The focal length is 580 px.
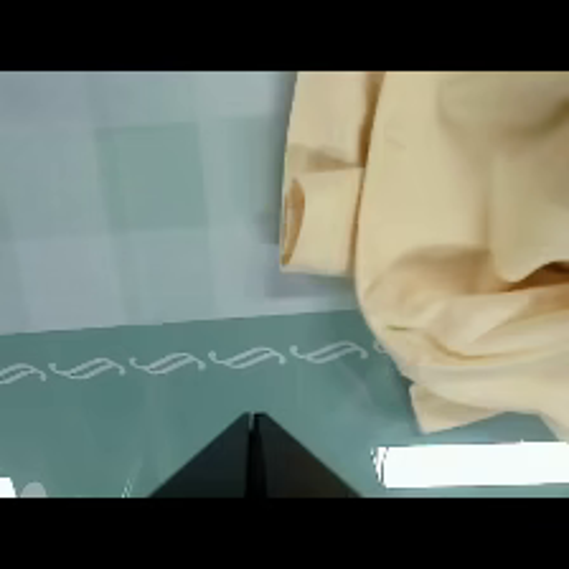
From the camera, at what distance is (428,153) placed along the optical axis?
255 millimetres

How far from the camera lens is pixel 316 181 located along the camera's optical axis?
0.26m

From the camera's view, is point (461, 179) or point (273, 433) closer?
point (273, 433)

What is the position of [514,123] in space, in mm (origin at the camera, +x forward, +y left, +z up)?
(244, -112, 81)

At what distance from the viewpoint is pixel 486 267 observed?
264 mm

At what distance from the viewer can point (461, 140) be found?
0.829 ft

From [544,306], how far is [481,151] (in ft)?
0.24

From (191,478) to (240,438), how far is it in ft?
0.10

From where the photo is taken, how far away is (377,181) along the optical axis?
25.9 centimetres

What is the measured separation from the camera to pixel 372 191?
10.23 inches

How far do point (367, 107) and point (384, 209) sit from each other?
0.145 ft

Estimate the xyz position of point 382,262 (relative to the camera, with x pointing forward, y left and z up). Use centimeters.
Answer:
(26.5, -6.1, 2.4)

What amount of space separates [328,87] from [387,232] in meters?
0.07

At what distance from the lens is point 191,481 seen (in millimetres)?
139

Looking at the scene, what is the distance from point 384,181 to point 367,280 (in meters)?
0.04

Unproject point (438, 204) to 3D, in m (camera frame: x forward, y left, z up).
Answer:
(0.259, -0.085, 0.050)

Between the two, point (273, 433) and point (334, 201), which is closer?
point (273, 433)

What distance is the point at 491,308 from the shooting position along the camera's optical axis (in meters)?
0.26

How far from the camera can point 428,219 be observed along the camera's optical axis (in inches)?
10.24

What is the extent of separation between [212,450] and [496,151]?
182 mm
